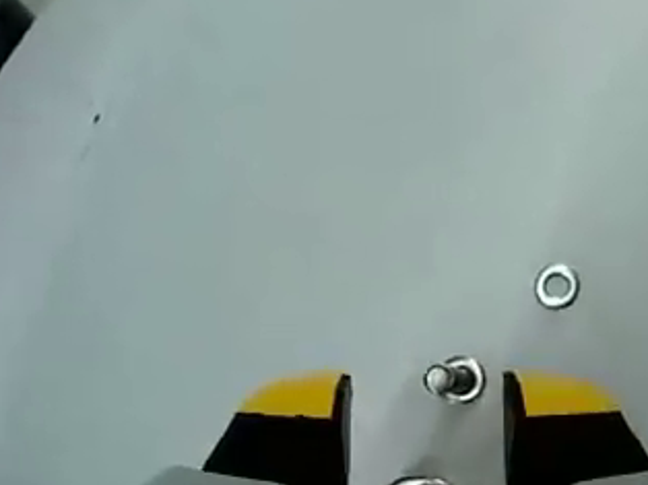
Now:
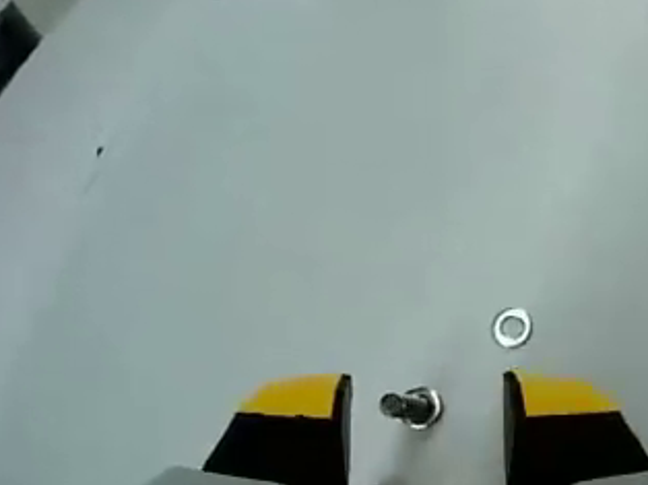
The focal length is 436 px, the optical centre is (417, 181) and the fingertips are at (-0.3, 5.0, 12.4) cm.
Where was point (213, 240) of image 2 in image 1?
[215, 210]
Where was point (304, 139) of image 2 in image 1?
[312, 95]
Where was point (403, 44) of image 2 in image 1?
out of view
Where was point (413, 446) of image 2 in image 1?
[450, 425]
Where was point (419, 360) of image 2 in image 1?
[441, 333]
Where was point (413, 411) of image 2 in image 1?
[454, 383]
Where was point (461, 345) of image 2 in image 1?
[489, 312]
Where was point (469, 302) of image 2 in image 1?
[489, 270]
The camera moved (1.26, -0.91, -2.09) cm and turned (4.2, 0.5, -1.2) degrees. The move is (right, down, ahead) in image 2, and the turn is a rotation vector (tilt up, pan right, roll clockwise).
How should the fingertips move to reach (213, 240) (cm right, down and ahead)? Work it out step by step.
Same point in image 1: (215, 210)
Lens distortion: too large to triangulate
Depth ≈ 26.3 cm
Right of the camera ≈ -13.4 cm
Down from the camera ≈ 3.8 cm
Offset = (right, down, depth) - fingertips = (-13.4, 3.8, 26.3) - (-0.3, 5.0, 12.4) = (-13.1, -1.2, 13.9) cm
Between the fingers? no
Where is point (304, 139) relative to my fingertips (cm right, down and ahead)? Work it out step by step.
Same point in image 1: (312, 95)
Lens distortion: too large to triangulate
Depth ≈ 29.0 cm
Right of the camera ≈ -7.7 cm
Down from the camera ≈ -2.9 cm
Offset = (right, down, depth) - fingertips = (-7.7, -2.9, 29.0) - (-0.3, 5.0, 12.4) = (-7.4, -7.9, 16.6) cm
Between the fingers? no
